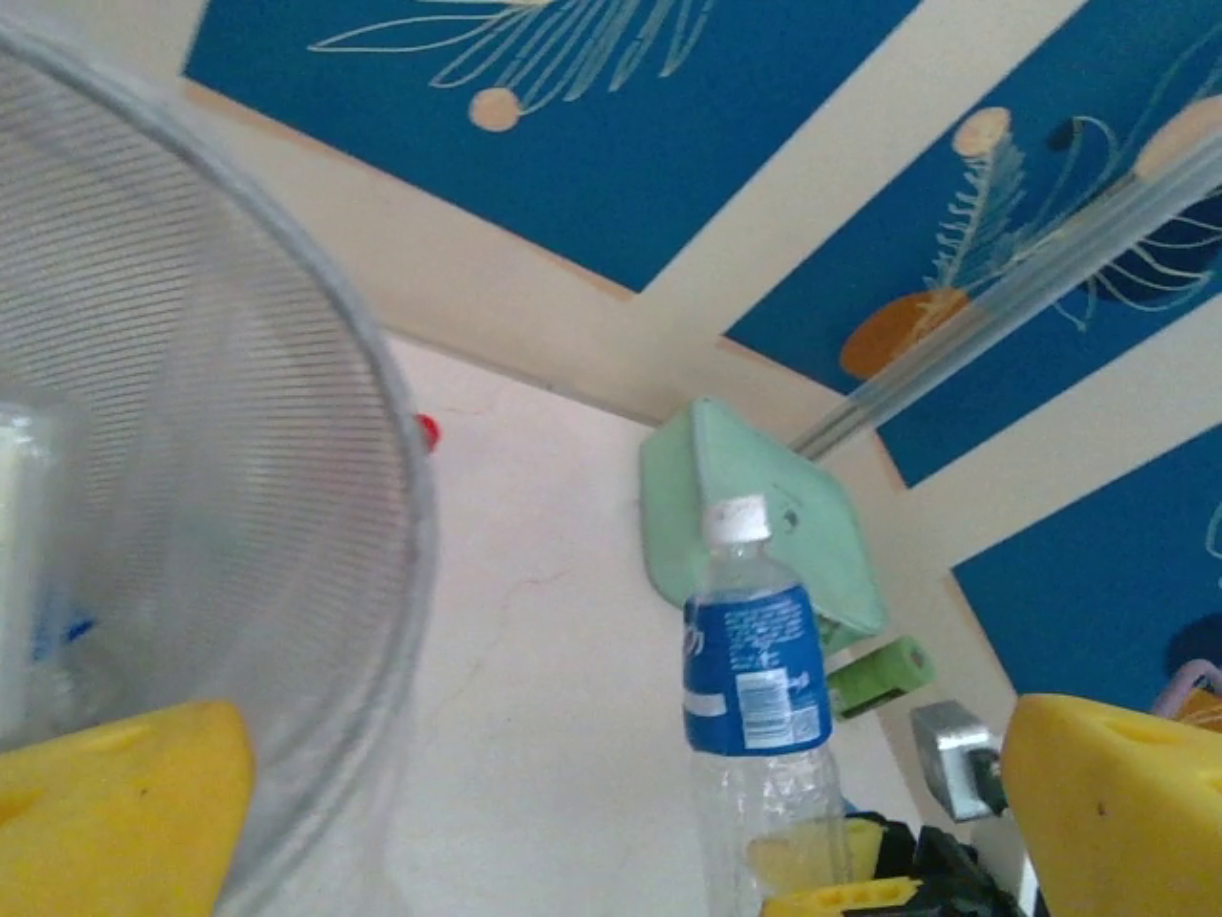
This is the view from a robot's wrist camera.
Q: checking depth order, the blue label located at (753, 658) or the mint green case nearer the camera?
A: the blue label
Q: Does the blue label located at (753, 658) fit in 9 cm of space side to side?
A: yep
